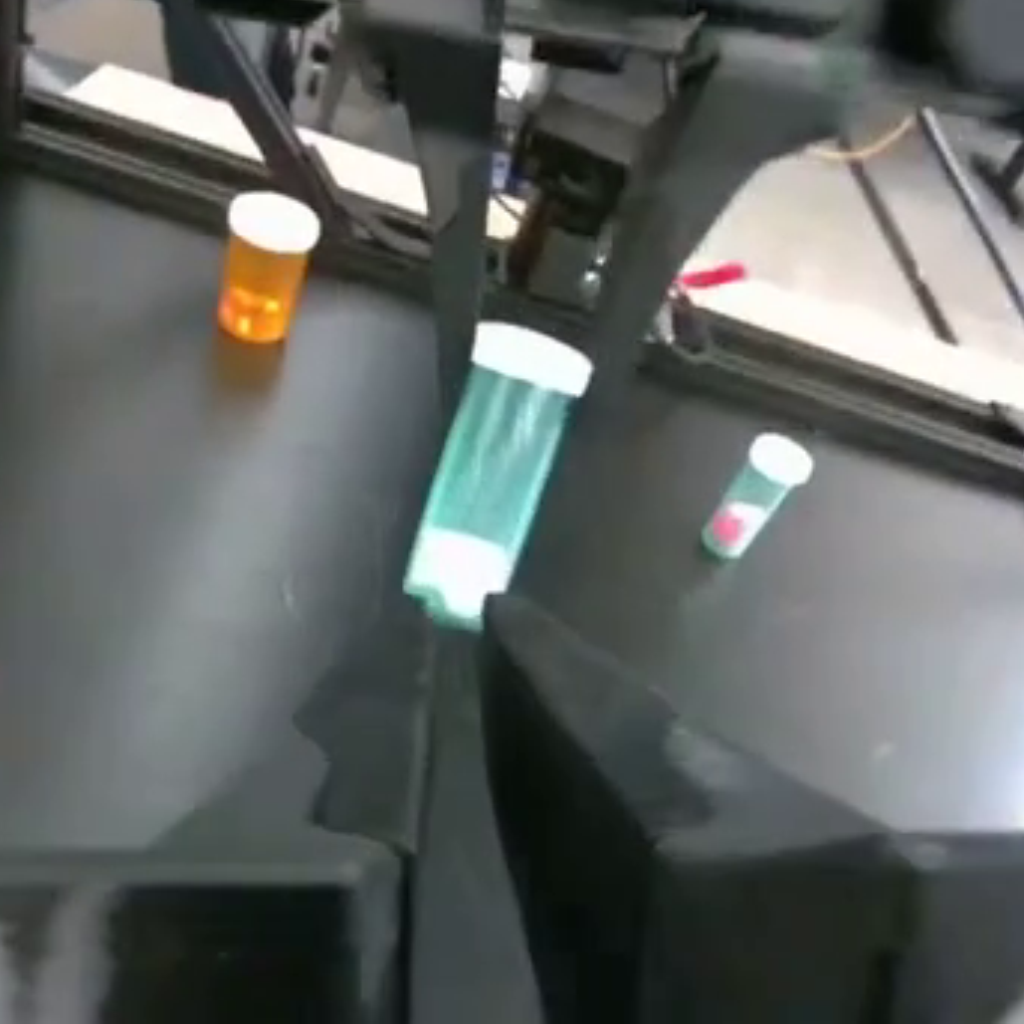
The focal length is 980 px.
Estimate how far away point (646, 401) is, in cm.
58.2
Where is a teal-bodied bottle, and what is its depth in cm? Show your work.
Position in the image: (488, 485)
Endpoints: (453, 624), (539, 332)
Apparent span = √((539 − 453)² + (624 − 332)²) = 304 px
Physical span ≈ 6.4 cm
Distance = focal length × physical span ÷ apparent span = 980 × 6.4 ÷ 304 = 20.6 cm
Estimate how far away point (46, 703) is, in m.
0.337
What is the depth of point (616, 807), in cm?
6.4
